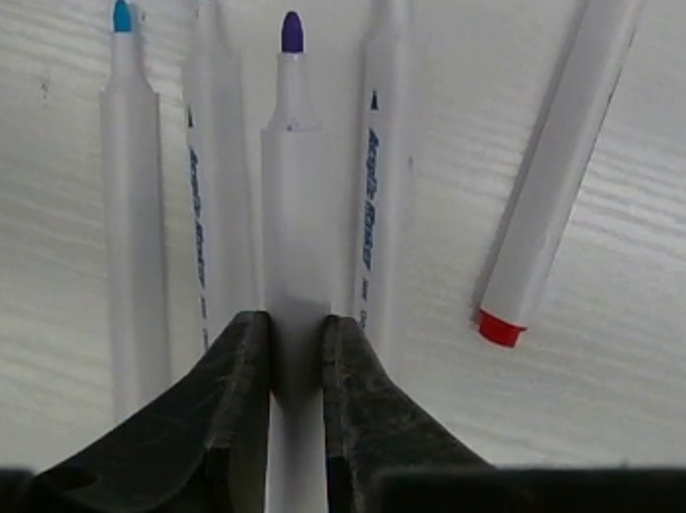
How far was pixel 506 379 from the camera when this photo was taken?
204 millimetres

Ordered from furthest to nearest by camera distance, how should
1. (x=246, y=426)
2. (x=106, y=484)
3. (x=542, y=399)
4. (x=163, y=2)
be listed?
(x=542, y=399), (x=163, y=2), (x=246, y=426), (x=106, y=484)

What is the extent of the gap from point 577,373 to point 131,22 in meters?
0.14

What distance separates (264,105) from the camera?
18.4cm

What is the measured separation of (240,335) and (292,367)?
15mm

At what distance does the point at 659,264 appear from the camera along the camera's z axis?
0.20 m

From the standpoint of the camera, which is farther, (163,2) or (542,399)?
(542,399)

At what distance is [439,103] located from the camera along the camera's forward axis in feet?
0.62

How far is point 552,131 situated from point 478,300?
0.149 ft

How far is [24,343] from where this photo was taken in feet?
0.63

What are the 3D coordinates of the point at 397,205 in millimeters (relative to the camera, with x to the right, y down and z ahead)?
(13, -12, 188)

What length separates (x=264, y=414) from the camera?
0.13 meters

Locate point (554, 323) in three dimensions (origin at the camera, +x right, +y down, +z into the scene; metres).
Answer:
(0.054, 0.017, 0.201)

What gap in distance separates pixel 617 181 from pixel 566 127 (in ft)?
0.07

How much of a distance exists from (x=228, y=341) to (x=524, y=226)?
0.303ft

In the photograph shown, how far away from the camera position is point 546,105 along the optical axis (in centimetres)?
18.9

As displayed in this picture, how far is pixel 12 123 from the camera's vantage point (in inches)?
7.16

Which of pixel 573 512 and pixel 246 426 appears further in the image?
pixel 246 426

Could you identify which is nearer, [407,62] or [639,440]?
[407,62]

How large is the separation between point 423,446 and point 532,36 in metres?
0.13

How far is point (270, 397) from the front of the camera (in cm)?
13.9

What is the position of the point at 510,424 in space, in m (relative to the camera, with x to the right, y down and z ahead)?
(0.044, 0.044, 0.206)

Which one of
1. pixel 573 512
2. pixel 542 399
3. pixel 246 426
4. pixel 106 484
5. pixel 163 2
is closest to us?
pixel 573 512
